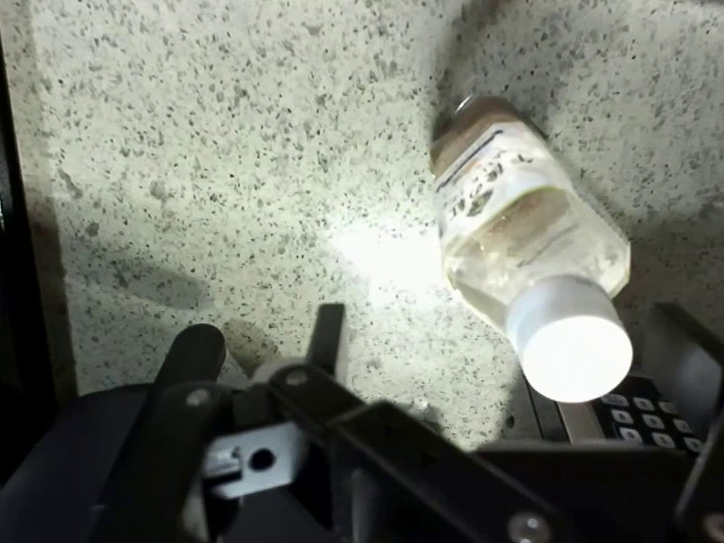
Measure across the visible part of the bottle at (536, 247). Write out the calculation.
Real span ~ 6.2 cm
Opposite edges: (467, 304), (588, 205)
Span in the image = sqrt((588 - 467)**2 + (304 - 205)**2) = 156 px
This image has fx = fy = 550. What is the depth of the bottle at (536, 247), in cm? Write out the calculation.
Depth = focal length * real span / span in the image = 550 * 6.2 / 156 = 21.9 cm
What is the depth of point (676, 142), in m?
0.339
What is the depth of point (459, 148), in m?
0.286
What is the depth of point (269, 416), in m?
0.111
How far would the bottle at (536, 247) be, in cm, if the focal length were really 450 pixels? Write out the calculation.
Depth = focal length * real span / span in the image = 450 * 6.2 / 156 = 17.9 cm
